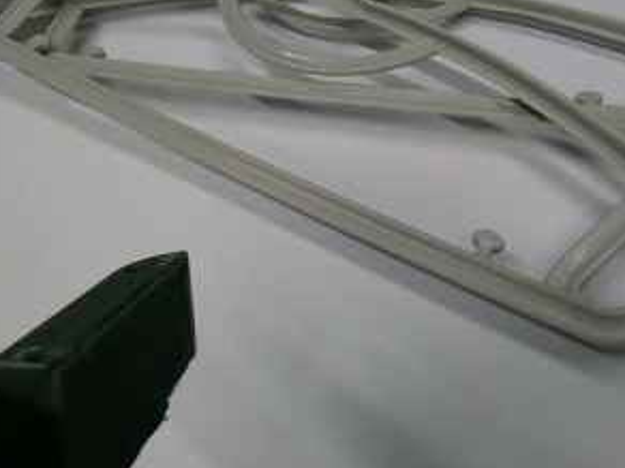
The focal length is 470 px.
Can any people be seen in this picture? No, there are no people in view.
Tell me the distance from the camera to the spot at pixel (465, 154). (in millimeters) 182
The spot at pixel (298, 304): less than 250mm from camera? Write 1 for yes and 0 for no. 1
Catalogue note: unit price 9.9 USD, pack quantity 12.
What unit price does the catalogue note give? The note gives a unit price of 9.9 USD.
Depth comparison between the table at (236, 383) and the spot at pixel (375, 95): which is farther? spot at pixel (375, 95)
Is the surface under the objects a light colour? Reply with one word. Yes
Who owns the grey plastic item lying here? Can't tell from the photo.
